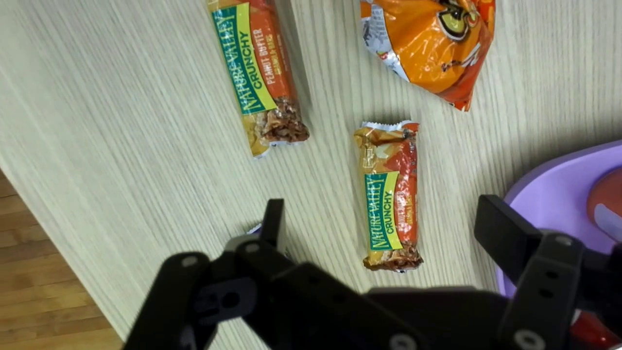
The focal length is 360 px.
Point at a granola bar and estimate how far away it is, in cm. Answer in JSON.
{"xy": [391, 209], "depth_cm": 26.3}
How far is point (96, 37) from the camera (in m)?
0.252
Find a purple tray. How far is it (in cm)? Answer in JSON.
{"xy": [559, 195], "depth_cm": 27.6}
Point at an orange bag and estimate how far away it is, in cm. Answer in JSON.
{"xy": [433, 53], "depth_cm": 19.5}
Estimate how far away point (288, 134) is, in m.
0.253
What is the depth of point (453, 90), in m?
0.221
